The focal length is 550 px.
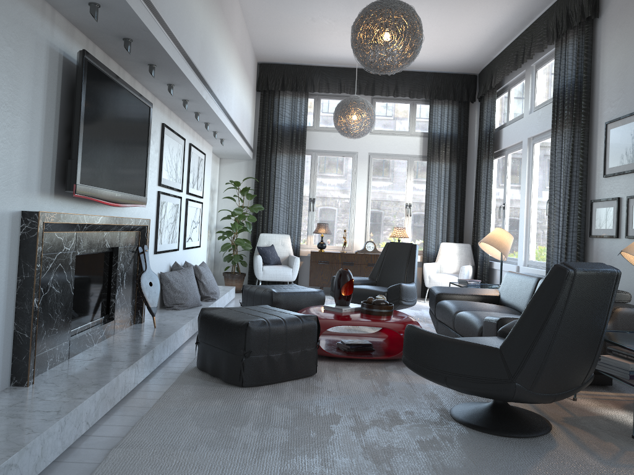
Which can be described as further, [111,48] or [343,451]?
[111,48]

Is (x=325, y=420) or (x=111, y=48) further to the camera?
(x=111, y=48)

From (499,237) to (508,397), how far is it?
10.7 feet

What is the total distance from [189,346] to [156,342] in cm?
64

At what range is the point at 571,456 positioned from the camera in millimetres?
2301

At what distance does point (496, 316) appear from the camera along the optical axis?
11.1 feet

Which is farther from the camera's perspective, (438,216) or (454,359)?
(438,216)

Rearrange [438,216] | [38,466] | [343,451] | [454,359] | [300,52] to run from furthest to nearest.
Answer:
[438,216] > [300,52] > [454,359] > [343,451] > [38,466]

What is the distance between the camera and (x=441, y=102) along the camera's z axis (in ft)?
26.3

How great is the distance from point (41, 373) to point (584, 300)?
2.47m

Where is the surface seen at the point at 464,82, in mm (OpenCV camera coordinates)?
(2145, -1933, 7970)

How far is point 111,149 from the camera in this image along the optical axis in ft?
10.3

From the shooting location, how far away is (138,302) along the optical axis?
13.1 feet

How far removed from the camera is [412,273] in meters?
5.62

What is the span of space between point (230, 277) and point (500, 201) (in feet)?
12.3

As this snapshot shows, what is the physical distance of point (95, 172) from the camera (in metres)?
2.90

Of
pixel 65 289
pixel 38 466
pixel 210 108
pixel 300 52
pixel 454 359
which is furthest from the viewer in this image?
pixel 300 52

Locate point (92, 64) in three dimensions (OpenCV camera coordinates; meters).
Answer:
(-1.15, -0.77, 2.80)

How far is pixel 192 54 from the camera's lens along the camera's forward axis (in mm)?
3843

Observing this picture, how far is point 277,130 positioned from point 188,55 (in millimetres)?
4292

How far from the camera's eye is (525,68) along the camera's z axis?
6494 millimetres

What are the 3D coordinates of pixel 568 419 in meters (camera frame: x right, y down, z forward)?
(1.27, 1.04, 2.78)

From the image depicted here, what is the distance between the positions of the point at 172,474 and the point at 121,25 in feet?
6.95
